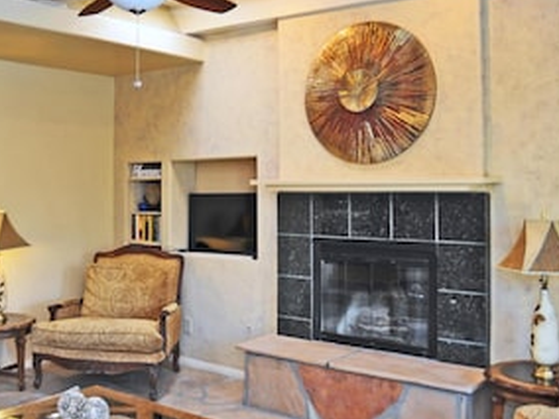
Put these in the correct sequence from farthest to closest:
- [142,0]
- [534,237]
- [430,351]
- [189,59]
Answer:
[189,59]
[430,351]
[534,237]
[142,0]

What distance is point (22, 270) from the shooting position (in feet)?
18.0

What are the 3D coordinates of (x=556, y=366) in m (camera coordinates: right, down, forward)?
(1.52, 0.87, 3.90)

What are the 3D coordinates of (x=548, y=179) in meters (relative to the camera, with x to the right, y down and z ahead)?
(1.56, -0.18, 4.10)

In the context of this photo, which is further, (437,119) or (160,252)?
(160,252)

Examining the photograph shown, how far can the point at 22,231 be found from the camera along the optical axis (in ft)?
18.0

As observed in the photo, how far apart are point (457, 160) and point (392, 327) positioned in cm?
123

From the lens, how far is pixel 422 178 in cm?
436

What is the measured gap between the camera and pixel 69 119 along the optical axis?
5856mm

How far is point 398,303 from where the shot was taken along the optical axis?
4659mm

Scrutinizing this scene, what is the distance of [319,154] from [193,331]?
198 centimetres

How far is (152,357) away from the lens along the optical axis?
15.5ft

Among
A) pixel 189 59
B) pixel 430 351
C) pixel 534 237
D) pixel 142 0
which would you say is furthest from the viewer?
pixel 189 59

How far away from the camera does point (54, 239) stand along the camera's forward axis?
18.8ft

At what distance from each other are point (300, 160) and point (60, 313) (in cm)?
226

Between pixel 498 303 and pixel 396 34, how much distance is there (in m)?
1.83

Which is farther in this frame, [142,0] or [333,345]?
[333,345]

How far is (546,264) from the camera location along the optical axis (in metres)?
3.72

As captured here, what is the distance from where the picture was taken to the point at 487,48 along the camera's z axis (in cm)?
424

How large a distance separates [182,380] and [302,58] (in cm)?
268

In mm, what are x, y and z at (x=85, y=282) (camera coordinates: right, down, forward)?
(-1708, 640, 5710)

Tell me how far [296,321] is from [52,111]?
2.81 m

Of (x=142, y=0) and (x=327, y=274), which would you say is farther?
(x=327, y=274)
